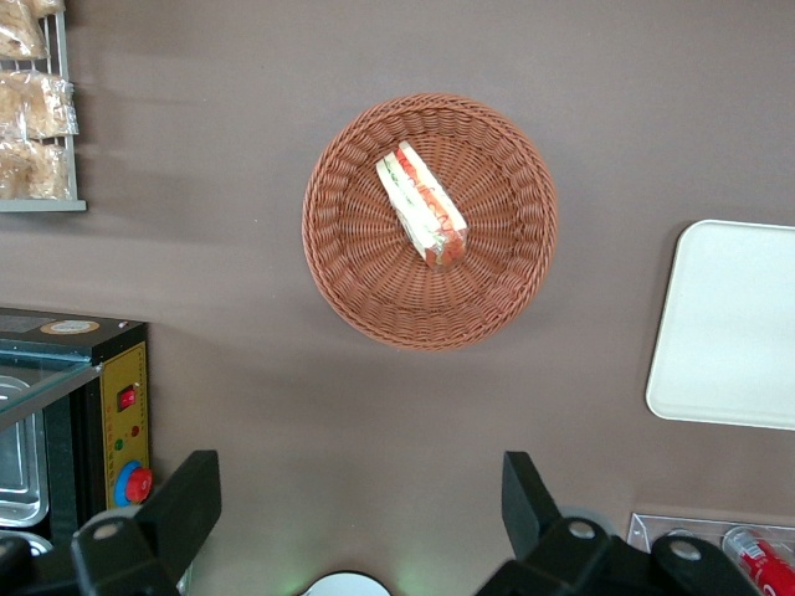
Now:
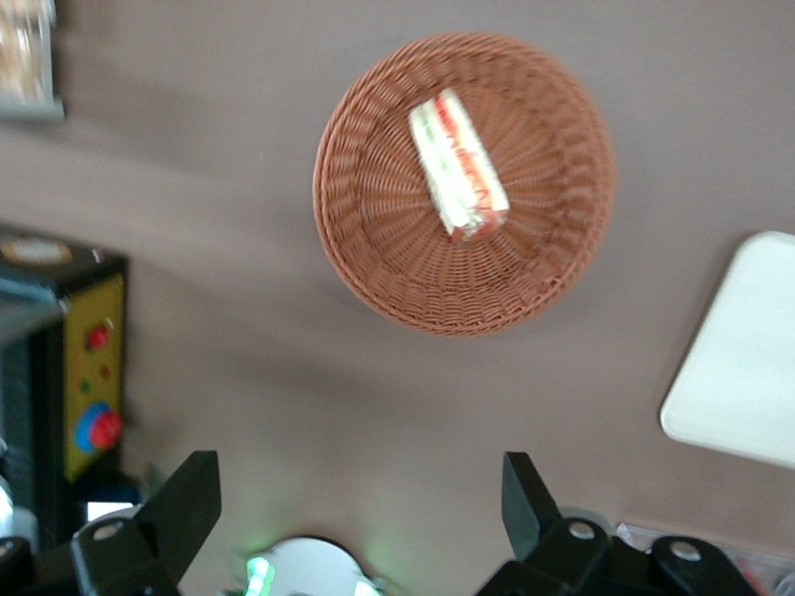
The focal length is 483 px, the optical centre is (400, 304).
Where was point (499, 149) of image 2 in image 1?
[456, 184]
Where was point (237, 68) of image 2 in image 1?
[228, 151]
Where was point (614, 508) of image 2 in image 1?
[622, 497]
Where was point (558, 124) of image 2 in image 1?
[500, 157]
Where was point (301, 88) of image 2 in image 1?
[283, 159]
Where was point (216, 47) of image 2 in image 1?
[209, 137]
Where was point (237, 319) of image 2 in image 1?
[250, 367]
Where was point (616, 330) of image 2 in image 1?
[589, 326]
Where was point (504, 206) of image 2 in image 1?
[464, 226]
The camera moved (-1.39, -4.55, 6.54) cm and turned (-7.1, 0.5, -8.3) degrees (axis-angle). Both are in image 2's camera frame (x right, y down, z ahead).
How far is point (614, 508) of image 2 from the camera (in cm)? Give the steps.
Same point in image 1: (622, 497)
Lens distortion: small
Without the rotation = (622, 497) rotated by (7.1, -0.5, 8.3) degrees = (583, 458)
Shift in y = 458 - 508 = -50 px
Pixels from centre = 458 - 304 = 154 px
Depth = (focal length * move down - pixels from centre * move ahead) / shift = (483 * (-4.55) - 154 * 6.54) / (-50) = (-2197.65 - 1007.16) / (-50) = -3204.81 / (-50) = 64.1 cm
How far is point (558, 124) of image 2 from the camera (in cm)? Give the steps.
Same point in image 1: (500, 157)
Lens distortion: small
Without the rotation = (500, 157) rotated by (7.1, -0.5, 8.3) degrees = (526, 106)
Shift in x = 526 - 558 = -32 px
Pixels from centre = 526 - 400 = 126 px
Depth = (focal length * move right - pixels from centre * move ahead) / shift = (483 * (-1.39) - 126 * 6.54) / (-32) = (-671.37 - 824.04) / (-32) = -1495.41 / (-32) = 46.7 cm
